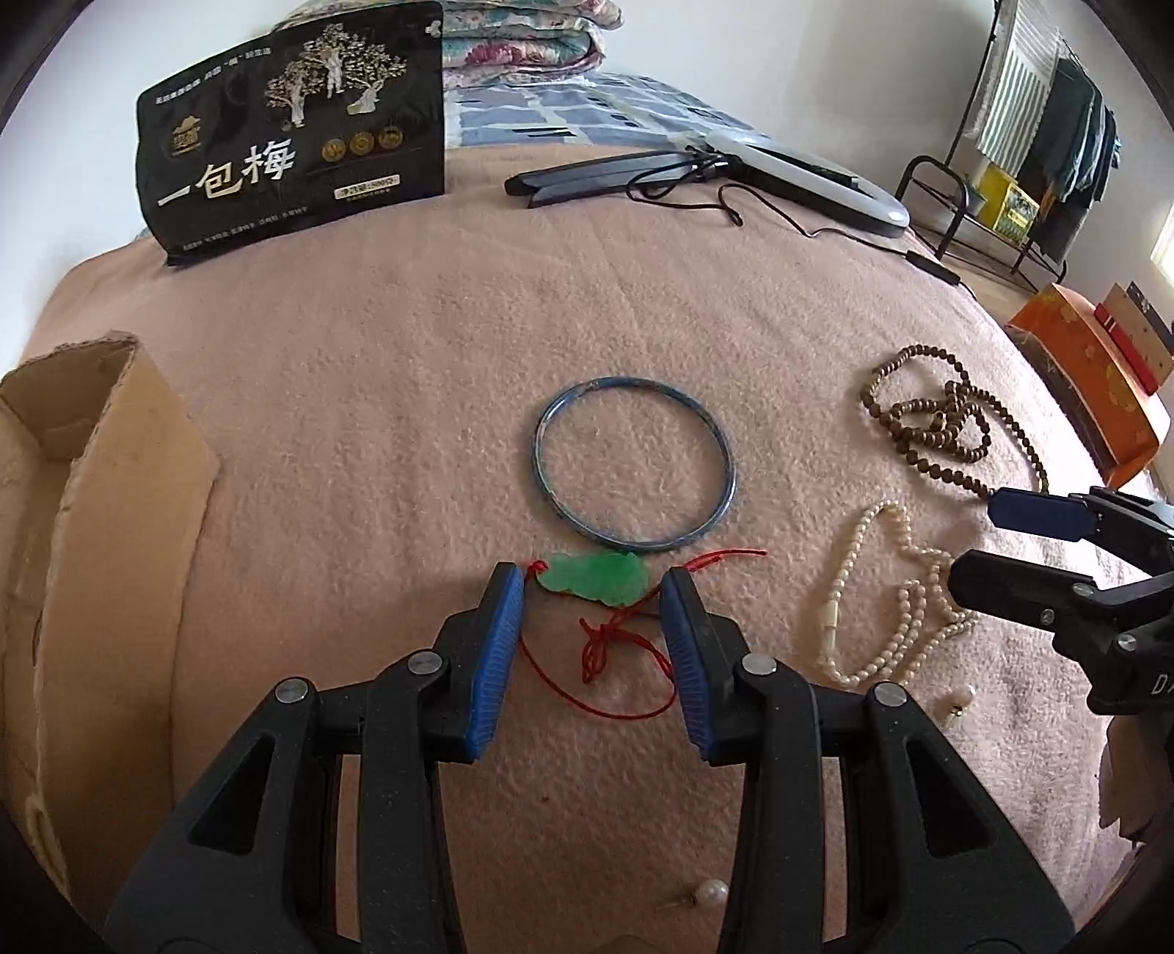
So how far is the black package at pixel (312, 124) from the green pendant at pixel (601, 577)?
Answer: 31.6 centimeters
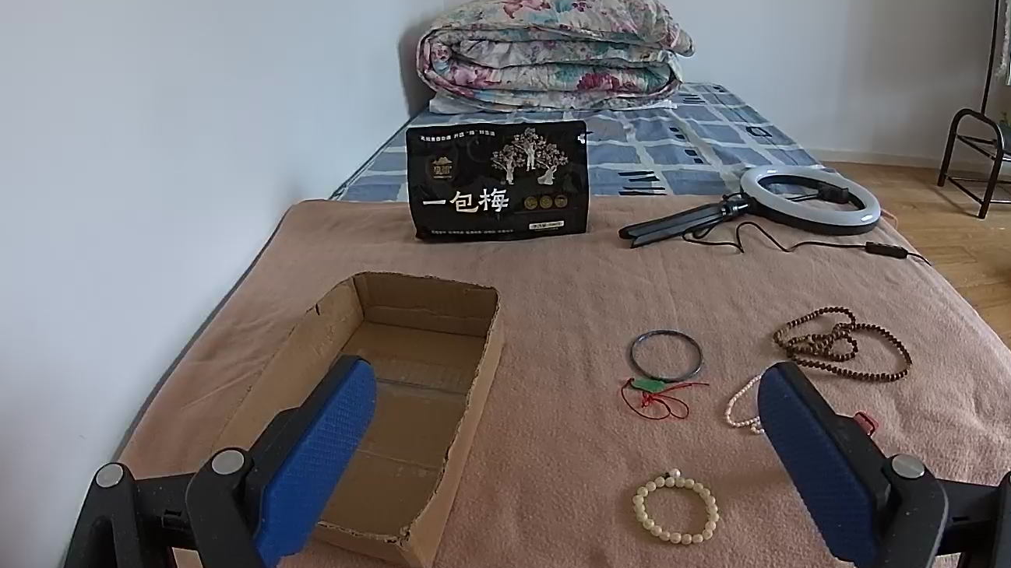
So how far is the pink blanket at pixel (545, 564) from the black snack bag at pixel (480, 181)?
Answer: 45.3 centimeters
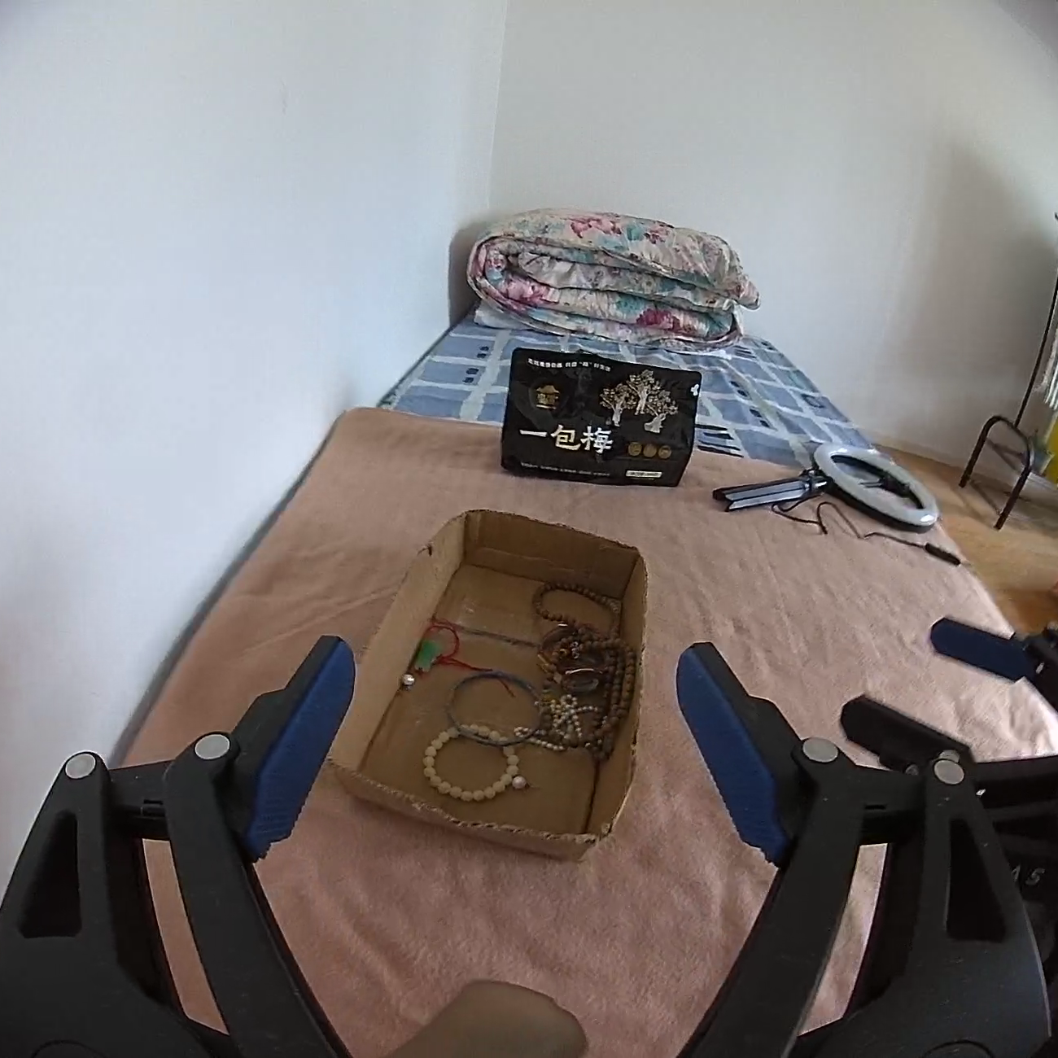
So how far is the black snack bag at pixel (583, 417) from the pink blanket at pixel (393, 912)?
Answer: 51.7 centimeters
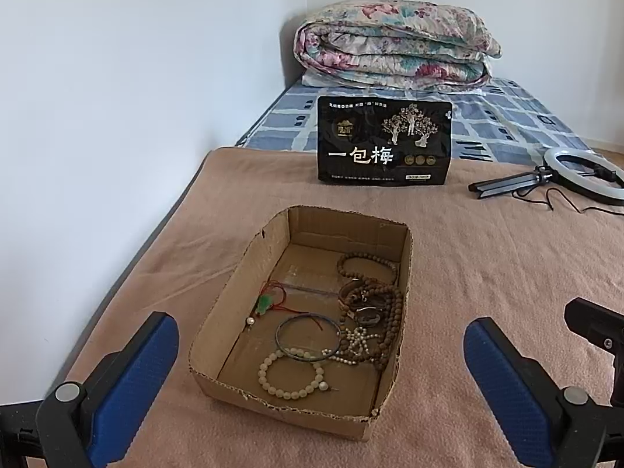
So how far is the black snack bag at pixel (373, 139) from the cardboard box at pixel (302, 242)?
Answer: 22.6 centimeters
